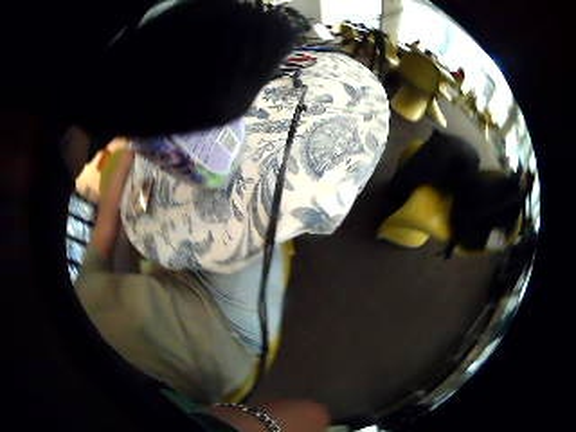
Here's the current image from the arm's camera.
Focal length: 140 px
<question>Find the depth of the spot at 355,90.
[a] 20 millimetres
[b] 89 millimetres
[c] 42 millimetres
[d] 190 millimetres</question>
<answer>d</answer>
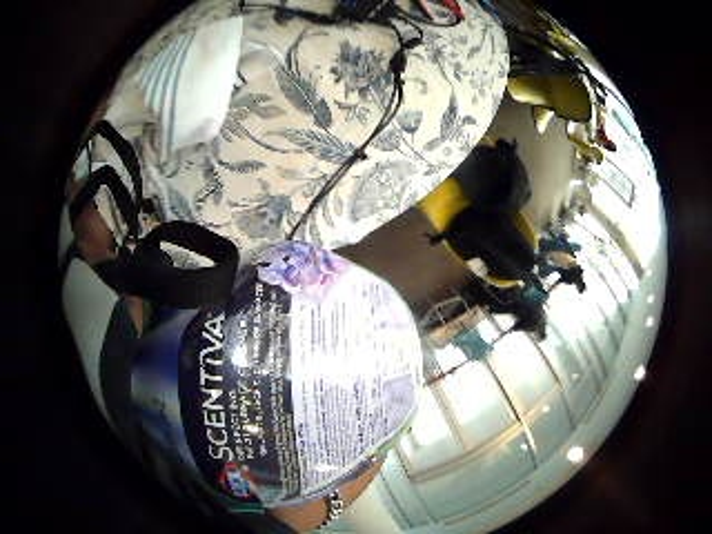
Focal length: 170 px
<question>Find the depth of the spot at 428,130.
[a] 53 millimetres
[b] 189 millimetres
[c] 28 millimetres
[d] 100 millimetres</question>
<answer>b</answer>
